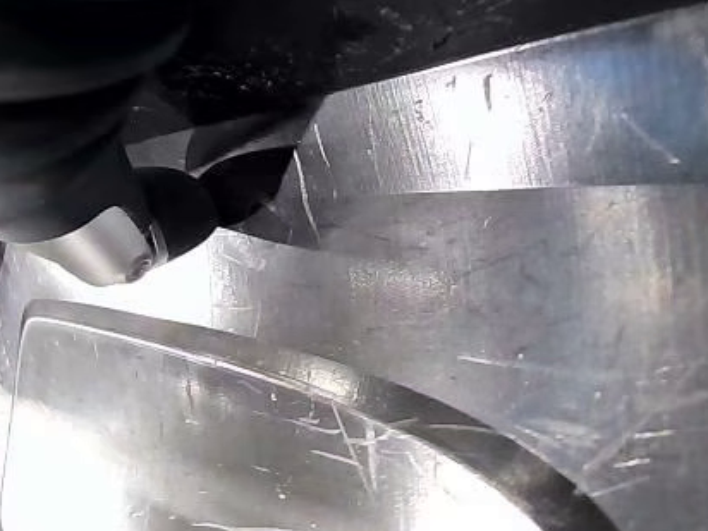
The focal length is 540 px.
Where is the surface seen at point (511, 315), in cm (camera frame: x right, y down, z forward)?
(2.5, 0.8, 8.9)

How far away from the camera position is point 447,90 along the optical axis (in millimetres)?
90

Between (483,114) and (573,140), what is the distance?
14mm

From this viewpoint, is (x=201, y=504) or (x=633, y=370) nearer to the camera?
(x=633, y=370)

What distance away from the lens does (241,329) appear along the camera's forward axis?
0.117 m

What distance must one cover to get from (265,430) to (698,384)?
0.246 feet

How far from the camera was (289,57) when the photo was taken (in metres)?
0.090

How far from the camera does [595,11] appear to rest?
7.5cm

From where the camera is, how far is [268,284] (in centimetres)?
11.2

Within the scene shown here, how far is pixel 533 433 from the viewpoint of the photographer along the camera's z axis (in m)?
0.089

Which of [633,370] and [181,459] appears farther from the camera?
[181,459]

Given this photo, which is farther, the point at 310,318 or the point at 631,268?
the point at 310,318

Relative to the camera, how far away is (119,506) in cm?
13.5

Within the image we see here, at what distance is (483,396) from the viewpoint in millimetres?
92

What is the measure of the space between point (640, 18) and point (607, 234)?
3.0 cm

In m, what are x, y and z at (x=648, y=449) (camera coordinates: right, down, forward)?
(0.041, 0.026, 0.080)

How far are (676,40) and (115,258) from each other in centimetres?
9.2

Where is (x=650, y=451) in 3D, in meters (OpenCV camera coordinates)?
(0.041, 0.026, 0.079)

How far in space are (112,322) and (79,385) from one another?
23 millimetres

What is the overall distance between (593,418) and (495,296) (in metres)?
0.022

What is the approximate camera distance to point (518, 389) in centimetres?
8.9
